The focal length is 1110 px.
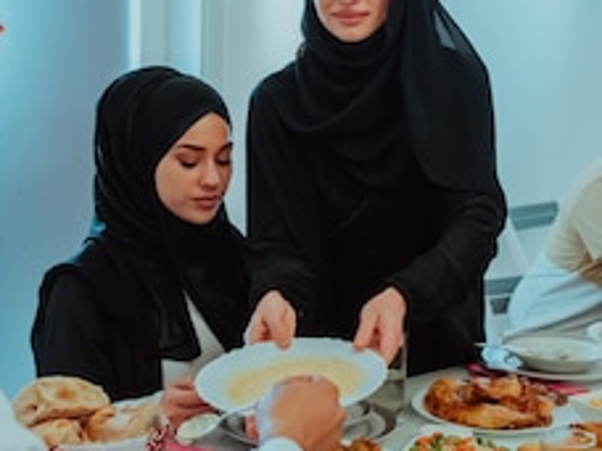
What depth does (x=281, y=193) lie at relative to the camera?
2.64 metres

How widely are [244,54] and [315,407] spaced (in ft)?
9.59

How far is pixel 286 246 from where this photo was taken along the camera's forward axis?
258cm

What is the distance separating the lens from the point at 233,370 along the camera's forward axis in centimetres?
189

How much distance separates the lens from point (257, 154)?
2686mm

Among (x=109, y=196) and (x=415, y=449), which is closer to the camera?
(x=415, y=449)

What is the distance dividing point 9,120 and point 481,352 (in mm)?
1944

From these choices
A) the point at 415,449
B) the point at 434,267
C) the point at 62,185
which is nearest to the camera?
the point at 415,449

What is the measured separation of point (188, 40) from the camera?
401 centimetres

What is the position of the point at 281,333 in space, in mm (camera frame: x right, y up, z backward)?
(-38, -195, -2038)

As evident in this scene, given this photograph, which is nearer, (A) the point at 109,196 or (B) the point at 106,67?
(A) the point at 109,196

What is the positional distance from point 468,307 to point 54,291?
3.10ft

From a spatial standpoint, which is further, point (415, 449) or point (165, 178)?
point (165, 178)

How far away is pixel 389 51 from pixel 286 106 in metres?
0.28

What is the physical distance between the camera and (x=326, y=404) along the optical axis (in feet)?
4.37

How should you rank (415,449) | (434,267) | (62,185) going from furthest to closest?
(62,185)
(434,267)
(415,449)

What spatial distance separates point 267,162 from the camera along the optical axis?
2.67 meters

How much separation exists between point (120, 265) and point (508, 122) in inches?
129

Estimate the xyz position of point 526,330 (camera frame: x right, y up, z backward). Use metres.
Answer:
(0.74, -0.34, -3.73)

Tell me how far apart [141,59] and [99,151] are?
1.45m

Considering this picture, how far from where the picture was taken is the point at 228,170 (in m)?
2.60

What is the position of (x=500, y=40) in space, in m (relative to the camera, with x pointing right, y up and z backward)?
(0.95, 0.88, -5.26)

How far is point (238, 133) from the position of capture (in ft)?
13.6
